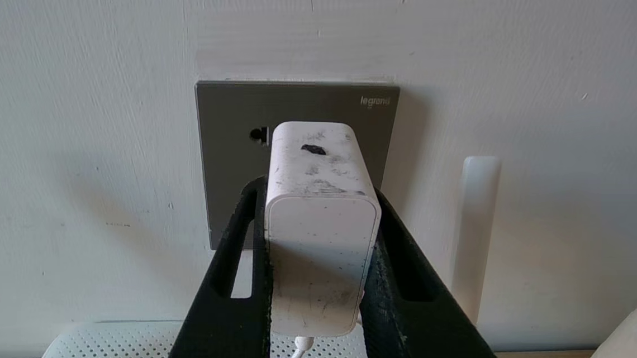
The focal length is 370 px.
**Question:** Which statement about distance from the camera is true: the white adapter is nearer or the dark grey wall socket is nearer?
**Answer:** The white adapter is nearer.

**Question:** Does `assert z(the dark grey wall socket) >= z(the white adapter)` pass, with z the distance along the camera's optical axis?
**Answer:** Yes.

